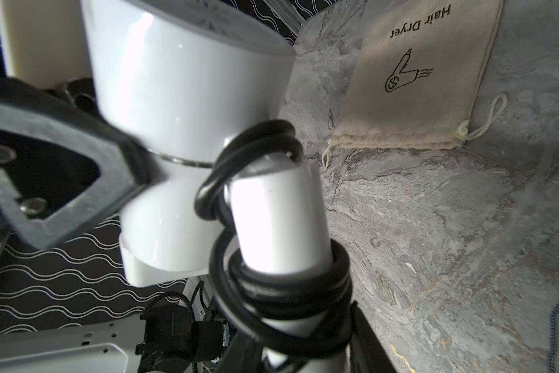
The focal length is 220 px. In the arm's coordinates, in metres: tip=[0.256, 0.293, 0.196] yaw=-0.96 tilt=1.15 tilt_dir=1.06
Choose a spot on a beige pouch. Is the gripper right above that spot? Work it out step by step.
Beige pouch: at (425, 79)
Where the gripper would land: (445, 327)
Offset right in the image: about 0.050 m (as if seen from straight overhead; perspective puts the point's pixel left of the landing spot)
Offset up in the image: about 0.267 m
Image right, in the arm's axes = (cos(yaw), sin(yaw)) = (cos(-0.96), sin(-0.96)) = (0.574, -0.819)
Image up, in the arm's axes = (-sin(yaw), cos(yaw)) = (0.819, 0.574)
Move = offset right * image right + offset up * image up = 0.050 * (0.574, -0.819) + 0.267 * (0.819, 0.574) = (0.247, 0.112) m
Target = tip + move = (0.256, 0.293) + (0.247, 0.112) = (0.503, 0.405) m
Distance to move = sqrt(0.247^2 + 0.112^2) = 0.271 m
Lined up (within 0.02 m)? 0.271 >= 0.02, so no
